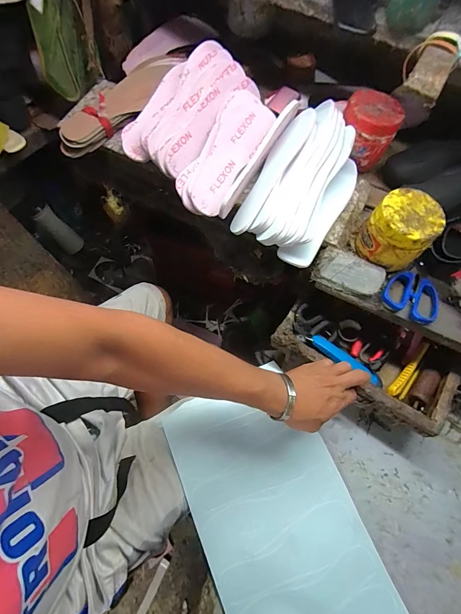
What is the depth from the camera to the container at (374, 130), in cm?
55.8
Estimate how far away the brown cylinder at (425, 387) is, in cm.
53.1
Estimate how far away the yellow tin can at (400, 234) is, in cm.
49.2
